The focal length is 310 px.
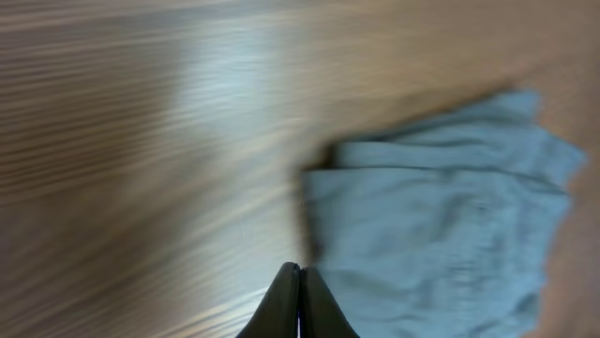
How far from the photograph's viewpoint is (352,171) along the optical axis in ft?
0.78

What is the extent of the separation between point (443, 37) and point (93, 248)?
1.032 ft

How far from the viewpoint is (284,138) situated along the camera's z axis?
0.23 meters

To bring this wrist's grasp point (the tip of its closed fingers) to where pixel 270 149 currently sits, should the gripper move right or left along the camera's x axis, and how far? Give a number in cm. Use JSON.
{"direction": "left", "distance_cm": 2.2}

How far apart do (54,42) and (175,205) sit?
115 mm

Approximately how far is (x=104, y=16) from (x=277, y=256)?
0.20 m

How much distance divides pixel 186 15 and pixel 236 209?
13.3 cm

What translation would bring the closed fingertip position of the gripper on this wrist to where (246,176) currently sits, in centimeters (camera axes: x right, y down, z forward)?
(-4.0, -2.9, 12.9)

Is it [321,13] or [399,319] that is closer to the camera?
[321,13]

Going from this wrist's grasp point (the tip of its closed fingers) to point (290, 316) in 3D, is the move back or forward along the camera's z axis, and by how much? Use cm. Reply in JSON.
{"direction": "back", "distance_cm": 2.9}

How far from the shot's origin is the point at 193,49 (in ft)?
0.63

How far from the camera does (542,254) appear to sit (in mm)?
382

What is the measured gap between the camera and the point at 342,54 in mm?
231

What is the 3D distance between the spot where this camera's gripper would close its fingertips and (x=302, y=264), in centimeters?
17.0

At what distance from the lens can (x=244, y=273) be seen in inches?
9.48

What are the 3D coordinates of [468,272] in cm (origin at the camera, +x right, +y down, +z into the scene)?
(17.9, 11.0, 32.4)

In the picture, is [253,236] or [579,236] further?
[579,236]

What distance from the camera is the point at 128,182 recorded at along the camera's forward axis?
0.643 ft

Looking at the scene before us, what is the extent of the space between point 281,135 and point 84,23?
0.442 ft

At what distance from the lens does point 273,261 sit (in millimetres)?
248

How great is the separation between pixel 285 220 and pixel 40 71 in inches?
7.07

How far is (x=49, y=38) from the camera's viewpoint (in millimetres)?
166

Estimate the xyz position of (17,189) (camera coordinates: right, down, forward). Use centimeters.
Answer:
(-16.5, 1.1, 17.5)

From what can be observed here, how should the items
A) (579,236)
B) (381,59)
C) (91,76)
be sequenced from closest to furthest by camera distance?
(91,76)
(381,59)
(579,236)

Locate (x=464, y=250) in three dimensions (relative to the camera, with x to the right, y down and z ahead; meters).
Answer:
(0.170, 0.083, 0.315)

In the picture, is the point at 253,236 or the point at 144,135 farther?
the point at 253,236

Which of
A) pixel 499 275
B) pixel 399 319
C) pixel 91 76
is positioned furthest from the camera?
pixel 499 275
